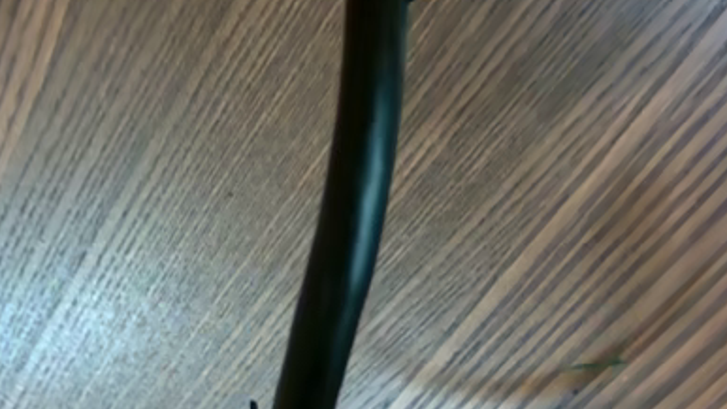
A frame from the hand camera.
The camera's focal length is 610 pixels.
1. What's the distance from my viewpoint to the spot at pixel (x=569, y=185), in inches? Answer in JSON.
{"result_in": 6.1}
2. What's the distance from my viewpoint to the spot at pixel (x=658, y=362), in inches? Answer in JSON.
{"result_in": 6.8}
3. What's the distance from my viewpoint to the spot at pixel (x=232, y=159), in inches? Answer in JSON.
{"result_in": 5.8}
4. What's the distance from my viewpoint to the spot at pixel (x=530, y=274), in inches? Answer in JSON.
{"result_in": 6.4}
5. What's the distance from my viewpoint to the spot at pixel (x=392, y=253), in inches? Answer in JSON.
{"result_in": 6.2}
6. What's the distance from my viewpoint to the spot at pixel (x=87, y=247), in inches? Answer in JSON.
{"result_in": 6.0}
